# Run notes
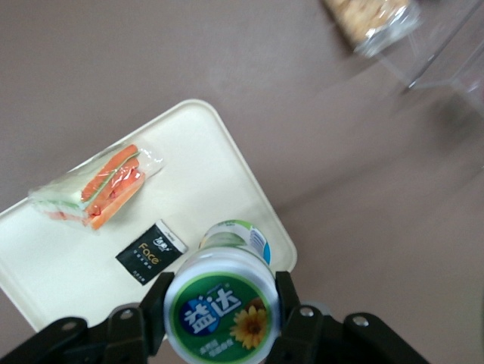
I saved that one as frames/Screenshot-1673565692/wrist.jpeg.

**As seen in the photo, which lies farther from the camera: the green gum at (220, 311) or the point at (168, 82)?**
point at (168, 82)

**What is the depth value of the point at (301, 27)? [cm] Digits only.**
35.3

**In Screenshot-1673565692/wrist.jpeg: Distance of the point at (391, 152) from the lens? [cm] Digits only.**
37.9

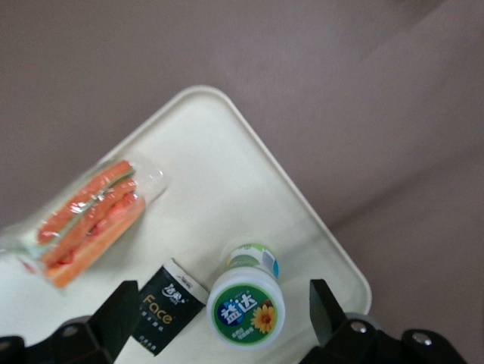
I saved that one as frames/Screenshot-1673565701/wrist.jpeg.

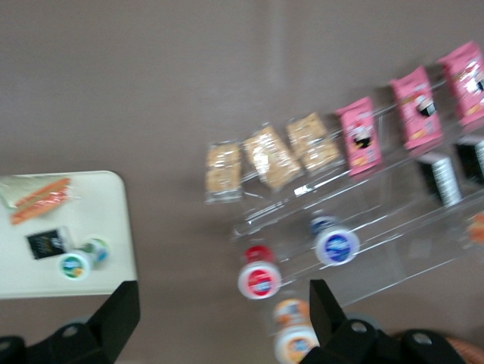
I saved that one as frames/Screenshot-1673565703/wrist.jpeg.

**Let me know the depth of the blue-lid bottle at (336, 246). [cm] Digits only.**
41.9

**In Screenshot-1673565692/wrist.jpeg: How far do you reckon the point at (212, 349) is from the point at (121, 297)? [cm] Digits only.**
34.1

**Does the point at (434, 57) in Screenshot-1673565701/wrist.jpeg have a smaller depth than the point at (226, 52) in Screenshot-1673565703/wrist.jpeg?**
yes

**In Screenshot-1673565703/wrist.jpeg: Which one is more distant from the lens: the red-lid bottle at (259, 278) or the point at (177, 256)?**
point at (177, 256)

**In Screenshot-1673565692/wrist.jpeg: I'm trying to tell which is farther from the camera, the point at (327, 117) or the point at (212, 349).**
point at (327, 117)

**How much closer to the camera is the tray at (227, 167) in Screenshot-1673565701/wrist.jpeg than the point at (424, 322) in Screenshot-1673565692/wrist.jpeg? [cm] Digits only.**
15.1

